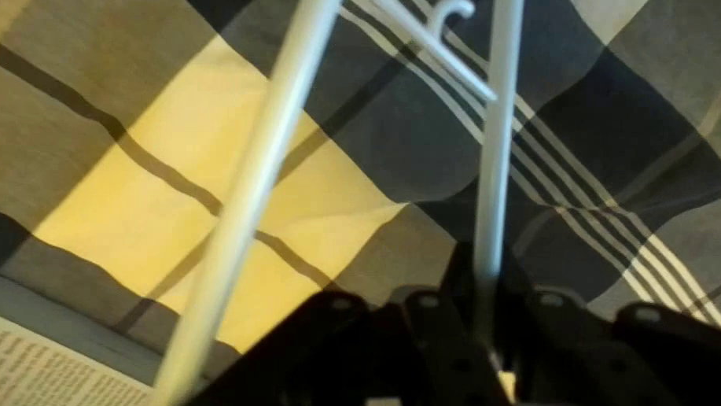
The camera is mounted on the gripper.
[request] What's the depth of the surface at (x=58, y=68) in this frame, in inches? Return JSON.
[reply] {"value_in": 11.8}
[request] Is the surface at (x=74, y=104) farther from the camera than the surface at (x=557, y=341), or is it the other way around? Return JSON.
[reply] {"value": "surface at (x=74, y=104)"}
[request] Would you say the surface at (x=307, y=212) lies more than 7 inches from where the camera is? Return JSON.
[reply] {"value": true}
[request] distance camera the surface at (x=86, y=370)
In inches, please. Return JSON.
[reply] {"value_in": 13.8}
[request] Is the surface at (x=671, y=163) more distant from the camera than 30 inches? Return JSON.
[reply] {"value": false}
